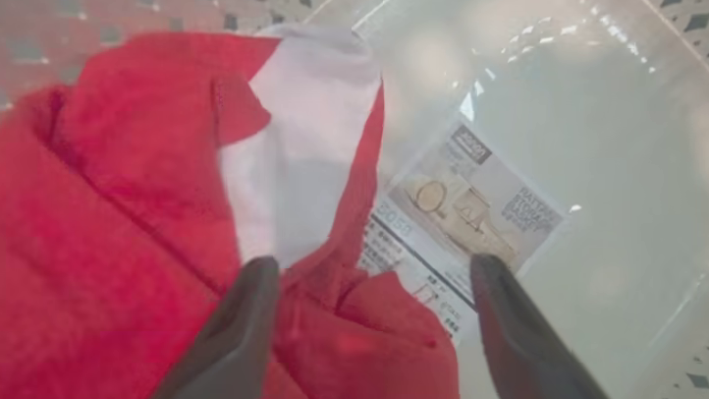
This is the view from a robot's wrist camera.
[request] Can you tell how far pixel 497,115 is from the camera?
[A] 20 cm
[B] 12 cm
[reply] A
[request] Can you tell how far pixel 594,53 is from the camera?
[A] 36 cm
[B] 18 cm
[reply] B
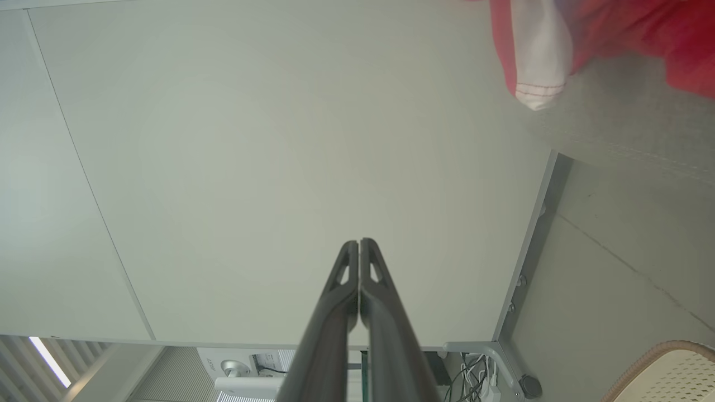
[request] Can you tell how far pixel 153,310 is from the camera?
[A] 183 cm
[B] 88 cm
[reply] B
[request] Can you tell how far pixel 295,98 is from the camera?
[A] 118 cm
[B] 32 cm
[C] 61 cm
[D] 17 cm
[reply] C
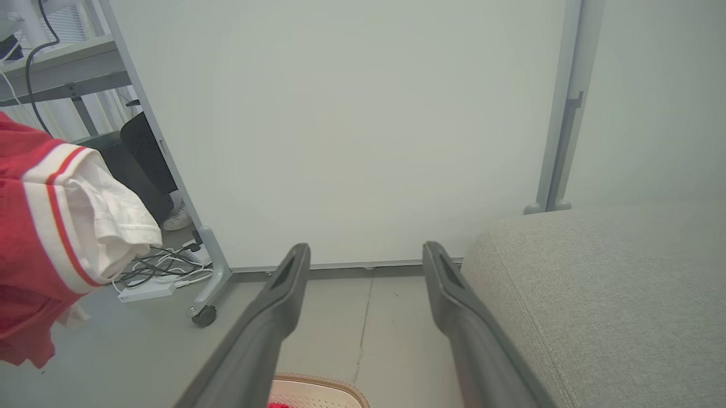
[request] Can you tell how far pixel 473,212 is from the camera?
[A] 36 cm
[B] 17 cm
[C] 76 cm
[reply] C
[request] Can you tell how far pixel 452,293 is from the camera?
[A] 5 cm
[B] 8 cm
[reply] B
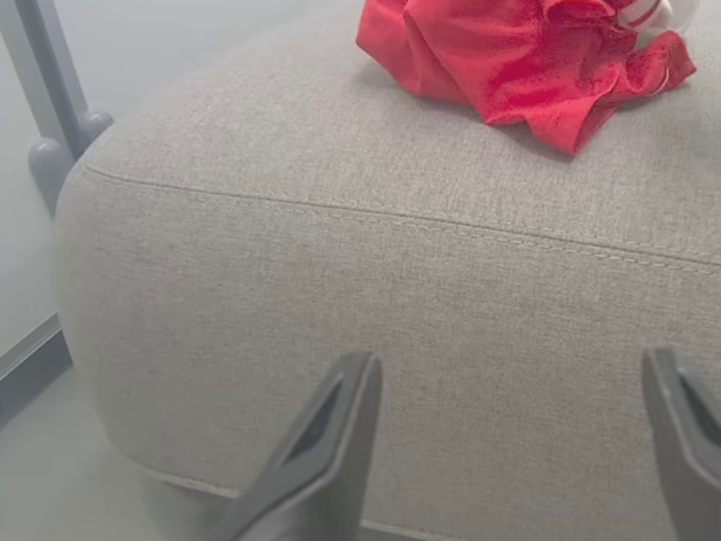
[request] Can you tell how far pixel 22,97 is from the camera?
[A] 25 cm
[B] 119 cm
[C] 42 cm
[D] 71 cm
[reply] D
[request] Can you tell how far pixel 579,190 is from the camera?
[A] 31 cm
[B] 20 cm
[reply] A
